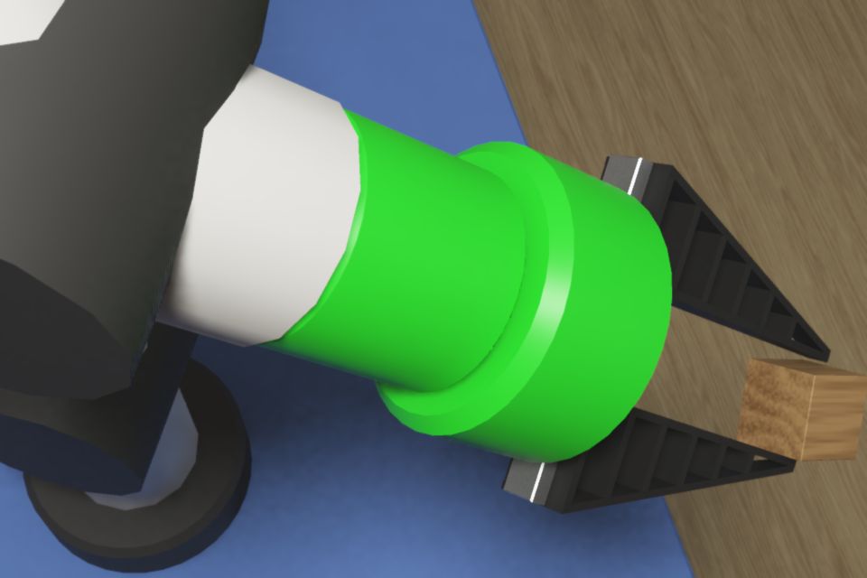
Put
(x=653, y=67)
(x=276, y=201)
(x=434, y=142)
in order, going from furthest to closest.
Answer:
(x=653, y=67) → (x=434, y=142) → (x=276, y=201)

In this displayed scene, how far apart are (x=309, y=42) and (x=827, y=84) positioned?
988 millimetres

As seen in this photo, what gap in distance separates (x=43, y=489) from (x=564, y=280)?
1.452 feet

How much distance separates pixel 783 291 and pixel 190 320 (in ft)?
4.409

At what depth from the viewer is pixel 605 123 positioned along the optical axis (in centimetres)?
172.2

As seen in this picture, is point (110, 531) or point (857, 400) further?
point (110, 531)

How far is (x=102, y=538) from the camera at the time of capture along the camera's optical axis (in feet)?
2.434

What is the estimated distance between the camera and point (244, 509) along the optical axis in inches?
30.87

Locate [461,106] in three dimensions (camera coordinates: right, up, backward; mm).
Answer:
(16, 107, -890)

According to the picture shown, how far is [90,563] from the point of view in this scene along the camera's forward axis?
0.765 meters

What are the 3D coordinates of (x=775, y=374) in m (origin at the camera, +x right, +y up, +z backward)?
(0.113, -0.028, -0.504)

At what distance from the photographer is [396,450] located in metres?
0.798

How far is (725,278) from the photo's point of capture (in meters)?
0.476

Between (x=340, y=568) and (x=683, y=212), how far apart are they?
377 mm

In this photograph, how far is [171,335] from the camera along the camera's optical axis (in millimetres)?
645

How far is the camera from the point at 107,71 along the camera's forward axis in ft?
0.997

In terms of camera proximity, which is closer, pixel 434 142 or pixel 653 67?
pixel 434 142
